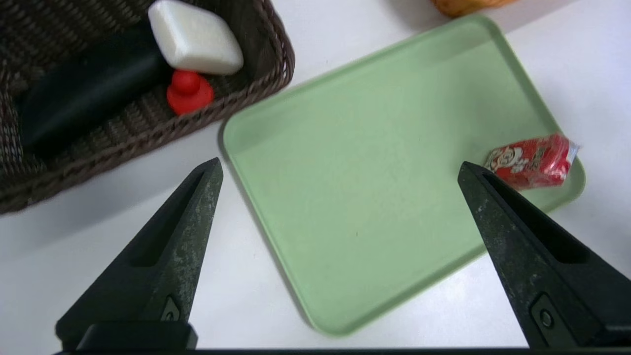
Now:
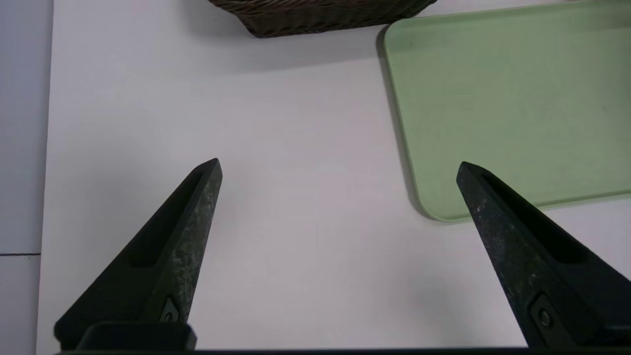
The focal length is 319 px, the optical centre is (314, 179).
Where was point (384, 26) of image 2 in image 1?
[222, 123]
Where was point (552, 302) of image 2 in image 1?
on the gripper
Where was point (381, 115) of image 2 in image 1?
[246, 230]
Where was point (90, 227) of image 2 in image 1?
out of view
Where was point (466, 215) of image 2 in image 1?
[359, 310]
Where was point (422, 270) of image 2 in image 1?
out of view
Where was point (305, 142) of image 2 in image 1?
hidden
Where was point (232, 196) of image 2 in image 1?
out of view
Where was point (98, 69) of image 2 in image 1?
out of view
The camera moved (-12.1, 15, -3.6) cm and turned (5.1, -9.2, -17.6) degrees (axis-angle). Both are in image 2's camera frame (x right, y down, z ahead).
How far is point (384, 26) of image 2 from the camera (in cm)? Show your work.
In image 1: (222, 123)
Lens distortion: small
Without the rotation = (222, 123) rotated by (-5.1, 9.2, 17.6) degrees = (292, 136)
Disparity in y = 136 - 26 = 110 px
Pixels from centre = 136 - 179 = -43 px
Depth = (focal length · move down - pixels from centre · move ahead) / disparity = (319 · 15 - (-43) · (-3.6)) / 110 = (4785 - 154.8) / 110 = 4630.2 / 110 = 42.1 cm
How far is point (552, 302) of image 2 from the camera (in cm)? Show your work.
In image 1: it moves with the camera, so can't triangulate
Depth by eye ≈ 7.4 cm
